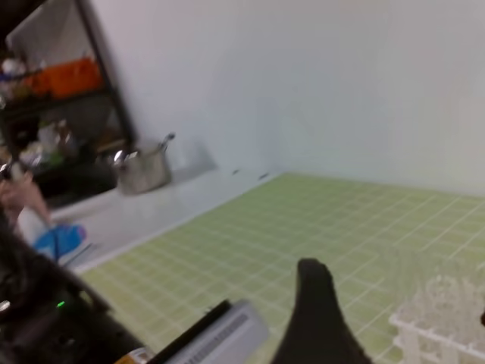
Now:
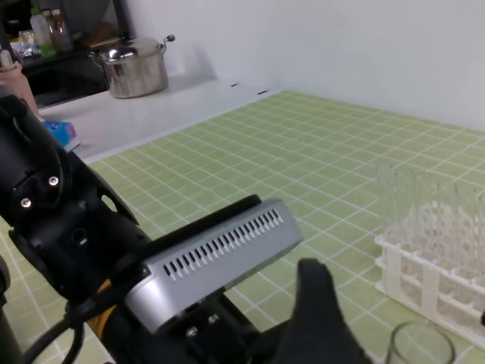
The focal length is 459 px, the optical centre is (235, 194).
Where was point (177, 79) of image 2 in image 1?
[180, 172]
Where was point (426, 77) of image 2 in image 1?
[416, 151]
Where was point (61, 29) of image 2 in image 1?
[68, 138]
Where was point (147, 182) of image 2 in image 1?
[158, 277]
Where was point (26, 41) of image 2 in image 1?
[35, 151]
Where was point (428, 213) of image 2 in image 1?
[436, 287]
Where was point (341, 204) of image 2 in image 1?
[352, 282]
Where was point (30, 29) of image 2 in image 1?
[38, 140]
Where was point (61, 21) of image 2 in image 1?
[67, 130]
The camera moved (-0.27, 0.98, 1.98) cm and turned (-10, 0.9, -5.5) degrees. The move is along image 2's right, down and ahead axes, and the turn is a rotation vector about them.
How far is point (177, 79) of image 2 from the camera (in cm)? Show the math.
Match in image 1: (180, 172)
Lens distortion: small
Without the rotation = (180, 172) rotated by (10, -0.9, 5.5) degrees = (178, 84)
Disparity in y = 84 - 79 = 5 px, too small to triangulate
Depth ≈ 157.5 cm
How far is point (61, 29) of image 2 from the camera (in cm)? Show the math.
Match in image 1: (68, 138)
Lens distortion: small
Without the rotation = (68, 138) rotated by (10, -0.9, 5.5) degrees = (63, 36)
Disparity in y = 36 - 29 = 7 px, too small to triangulate
Depth ≈ 195.3 cm
